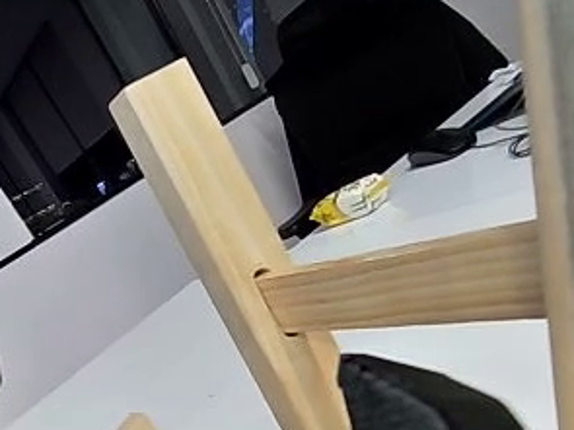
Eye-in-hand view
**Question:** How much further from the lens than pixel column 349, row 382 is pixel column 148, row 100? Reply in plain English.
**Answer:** 152 mm more distance.

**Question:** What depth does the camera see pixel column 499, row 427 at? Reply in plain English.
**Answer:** It's about 73 mm away.

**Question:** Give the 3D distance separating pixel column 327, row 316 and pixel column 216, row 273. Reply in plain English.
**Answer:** About 51 mm.

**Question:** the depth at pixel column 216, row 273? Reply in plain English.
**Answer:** It's 245 mm away.

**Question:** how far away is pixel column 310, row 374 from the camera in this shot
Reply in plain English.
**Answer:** Estimated at 243 mm.

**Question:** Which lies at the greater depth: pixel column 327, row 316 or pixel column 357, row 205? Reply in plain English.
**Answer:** Pixel column 357, row 205, I'd say.

